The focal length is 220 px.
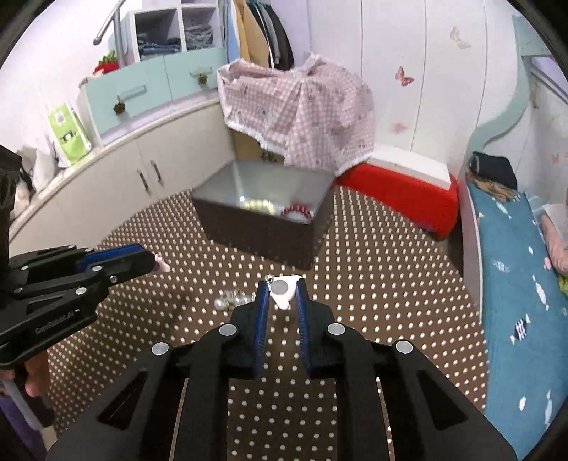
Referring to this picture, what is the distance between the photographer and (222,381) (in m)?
0.053

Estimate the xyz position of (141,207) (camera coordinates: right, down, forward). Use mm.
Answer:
(-572, -123, 776)

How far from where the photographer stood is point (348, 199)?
0.315m

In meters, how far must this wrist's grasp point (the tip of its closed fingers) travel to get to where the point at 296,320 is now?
0.075

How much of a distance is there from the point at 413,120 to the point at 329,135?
713mm

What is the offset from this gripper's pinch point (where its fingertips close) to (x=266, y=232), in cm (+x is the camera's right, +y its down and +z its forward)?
(-1.5, -4.0, 8.6)

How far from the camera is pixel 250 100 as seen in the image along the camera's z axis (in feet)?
2.698

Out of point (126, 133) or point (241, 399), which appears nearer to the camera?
point (241, 399)

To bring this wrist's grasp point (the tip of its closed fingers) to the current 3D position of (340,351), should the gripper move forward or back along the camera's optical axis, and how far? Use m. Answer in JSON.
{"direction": "back", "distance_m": 0.063}

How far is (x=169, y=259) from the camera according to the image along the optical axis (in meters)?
0.256

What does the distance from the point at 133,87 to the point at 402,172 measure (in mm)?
1394

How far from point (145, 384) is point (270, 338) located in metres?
0.148

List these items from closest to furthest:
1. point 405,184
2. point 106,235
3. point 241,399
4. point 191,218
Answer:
point 241,399 < point 191,218 < point 106,235 < point 405,184

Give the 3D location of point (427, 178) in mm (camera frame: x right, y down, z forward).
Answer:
(816, -323, 986)

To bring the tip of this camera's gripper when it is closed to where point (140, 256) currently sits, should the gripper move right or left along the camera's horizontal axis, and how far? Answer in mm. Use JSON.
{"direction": "left", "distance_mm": 101}

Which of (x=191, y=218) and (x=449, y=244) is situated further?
(x=449, y=244)

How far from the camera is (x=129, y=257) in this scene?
127 mm

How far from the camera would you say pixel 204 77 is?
0.833 m

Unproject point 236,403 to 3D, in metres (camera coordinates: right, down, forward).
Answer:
(-0.035, 0.135, 0.138)

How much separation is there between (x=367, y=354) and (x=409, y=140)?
1.540 meters

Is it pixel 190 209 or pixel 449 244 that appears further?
pixel 449 244

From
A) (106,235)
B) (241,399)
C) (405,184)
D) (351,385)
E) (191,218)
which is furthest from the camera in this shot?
(405,184)

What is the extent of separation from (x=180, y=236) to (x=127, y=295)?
0.365 ft

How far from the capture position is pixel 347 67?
1.062 metres

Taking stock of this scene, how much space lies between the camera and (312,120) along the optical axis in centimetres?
76.3

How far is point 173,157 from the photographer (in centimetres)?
82.8

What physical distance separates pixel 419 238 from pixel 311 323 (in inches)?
9.40
